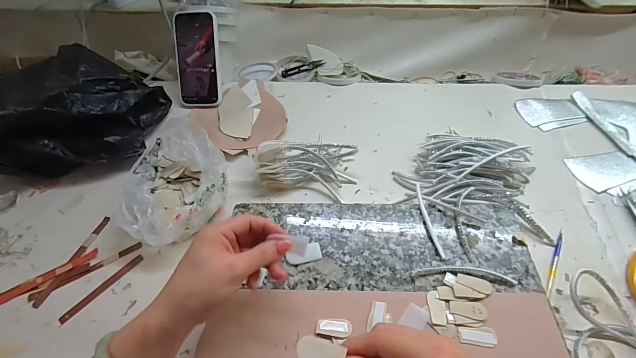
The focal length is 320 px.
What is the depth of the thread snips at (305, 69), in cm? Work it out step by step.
Opposite edges: (280, 75), (325, 62)
True size parallel to the image plane ≈ 10.3 cm
Apparent size = sqrt((325 - 280)^2 + (75 - 62)^2) = 47 px
Distance = focal length * true size / apparent size = 320 * 10.3 / 47 = 70.1 cm
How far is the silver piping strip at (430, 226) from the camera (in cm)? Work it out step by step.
Opposite edges: (415, 184), (443, 260)
True size parallel to the image plane ≈ 10.7 cm
Apparent size = sqrt((443 - 415)^2 + (260 - 184)^2) = 81 px
Distance = focal length * true size / apparent size = 320 * 10.7 / 81 = 42.3 cm
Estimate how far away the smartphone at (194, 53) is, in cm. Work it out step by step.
Opposite edges: (194, 10), (200, 107)
True size parallel to the image plane ≈ 18.2 cm
Apparent size = sqrt((200 - 194)^2 + (107 - 10)^2) = 97 px
Distance = focal length * true size / apparent size = 320 * 18.2 / 97 = 60.0 cm
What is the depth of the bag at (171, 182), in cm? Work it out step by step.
Opposite edges: (206, 131), (132, 237)
True size parallel to the image plane ≈ 18.8 cm
Apparent size = sqrt((206 - 132)^2 + (237 - 131)^2) = 129 px
Distance = focal length * true size / apparent size = 320 * 18.8 / 129 = 46.6 cm
